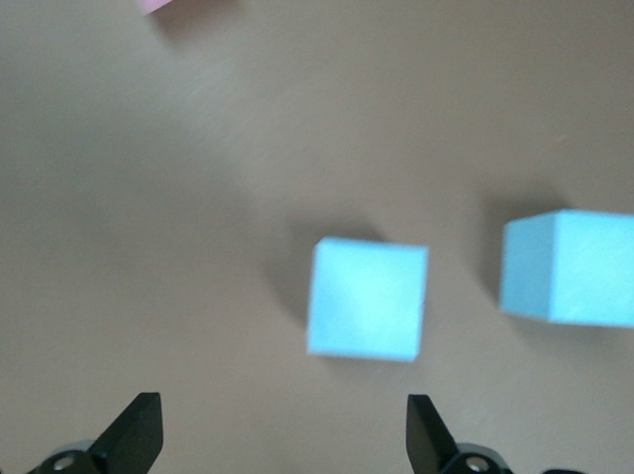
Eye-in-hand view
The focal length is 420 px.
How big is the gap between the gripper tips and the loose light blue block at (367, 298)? 85 mm.
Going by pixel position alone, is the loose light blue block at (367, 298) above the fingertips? Yes.
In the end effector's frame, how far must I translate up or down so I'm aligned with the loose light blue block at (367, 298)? 36 mm up.
